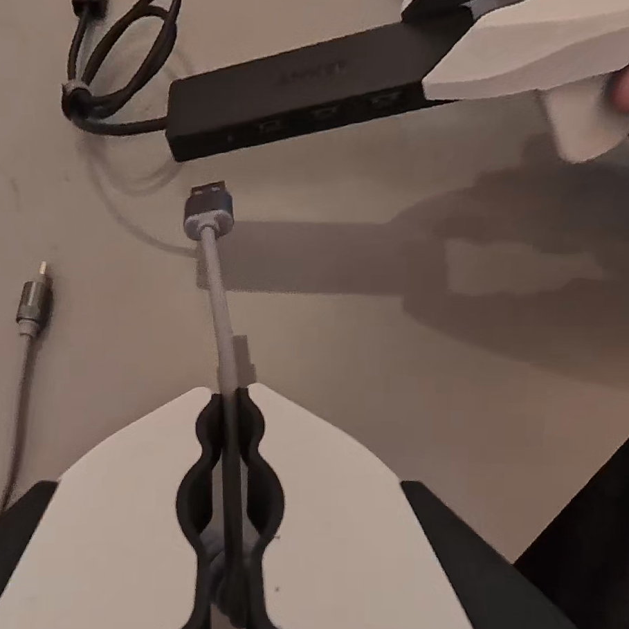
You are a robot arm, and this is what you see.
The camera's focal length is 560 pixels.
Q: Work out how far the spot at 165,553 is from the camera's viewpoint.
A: 0.073 metres
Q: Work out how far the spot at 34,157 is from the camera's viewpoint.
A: 0.282 metres
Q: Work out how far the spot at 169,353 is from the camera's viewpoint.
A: 0.238 metres
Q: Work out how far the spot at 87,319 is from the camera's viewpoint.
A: 0.243 metres
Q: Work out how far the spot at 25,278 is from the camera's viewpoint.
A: 0.250 metres
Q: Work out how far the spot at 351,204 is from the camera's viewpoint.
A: 0.279 metres
